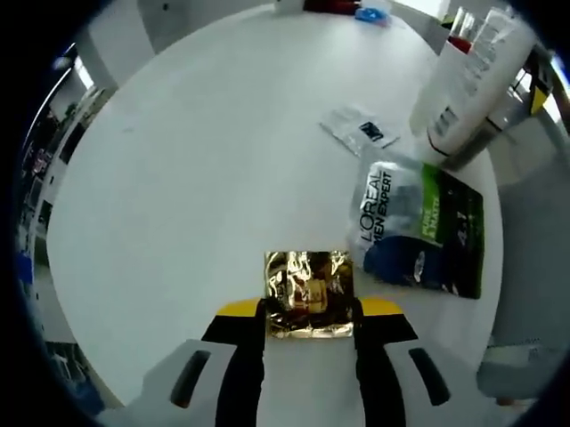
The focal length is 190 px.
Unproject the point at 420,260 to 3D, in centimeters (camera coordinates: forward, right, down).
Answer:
(12.7, 9.3, 3.2)

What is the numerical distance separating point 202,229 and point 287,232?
7.1 centimetres

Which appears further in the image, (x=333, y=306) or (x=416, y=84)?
(x=416, y=84)

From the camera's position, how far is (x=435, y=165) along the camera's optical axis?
14.5 centimetres

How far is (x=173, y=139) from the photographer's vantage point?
0.575 ft

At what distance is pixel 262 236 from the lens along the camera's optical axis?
0.14 metres

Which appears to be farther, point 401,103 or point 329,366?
point 401,103

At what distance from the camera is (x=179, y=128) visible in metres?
0.18

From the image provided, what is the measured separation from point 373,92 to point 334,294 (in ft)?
0.79

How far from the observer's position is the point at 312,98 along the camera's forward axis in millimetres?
187

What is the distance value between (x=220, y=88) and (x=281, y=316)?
0.949 ft

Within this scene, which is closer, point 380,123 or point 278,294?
point 278,294

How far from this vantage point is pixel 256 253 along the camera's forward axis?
13.4 centimetres

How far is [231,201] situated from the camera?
148 millimetres

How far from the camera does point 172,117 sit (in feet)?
0.62

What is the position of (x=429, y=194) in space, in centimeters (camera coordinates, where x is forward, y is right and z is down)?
(14.3, 11.5, -2.3)

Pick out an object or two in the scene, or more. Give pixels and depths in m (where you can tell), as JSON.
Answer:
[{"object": "gold foil sachet", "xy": [308, 294], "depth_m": 0.122}, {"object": "tall white bottle", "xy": [468, 80]}, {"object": "small white sachet", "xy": [361, 129], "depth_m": 0.169}, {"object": "white table", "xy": [196, 178], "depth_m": 0.156}]

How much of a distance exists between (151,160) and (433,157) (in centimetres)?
30.6
